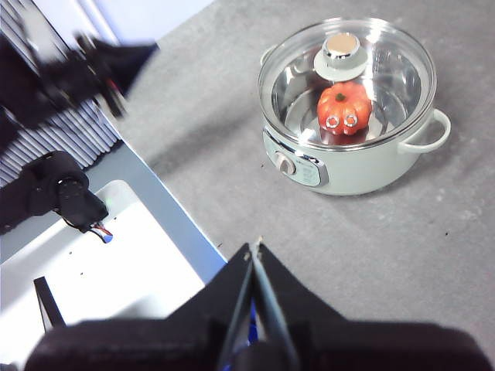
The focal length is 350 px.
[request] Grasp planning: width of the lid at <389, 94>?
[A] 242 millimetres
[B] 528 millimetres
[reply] [A] 242 millimetres
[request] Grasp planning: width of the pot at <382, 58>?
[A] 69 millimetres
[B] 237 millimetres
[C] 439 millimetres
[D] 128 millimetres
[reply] [B] 237 millimetres
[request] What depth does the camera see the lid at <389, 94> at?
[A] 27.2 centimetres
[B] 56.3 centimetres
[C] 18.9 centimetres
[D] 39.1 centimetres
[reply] [B] 56.3 centimetres
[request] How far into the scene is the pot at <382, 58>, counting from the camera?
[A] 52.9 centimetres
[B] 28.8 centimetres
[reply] [A] 52.9 centimetres
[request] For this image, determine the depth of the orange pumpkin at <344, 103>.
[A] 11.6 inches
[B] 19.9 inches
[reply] [B] 19.9 inches
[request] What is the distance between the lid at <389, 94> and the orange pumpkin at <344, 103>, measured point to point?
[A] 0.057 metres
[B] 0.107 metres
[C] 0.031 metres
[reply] [B] 0.107 metres
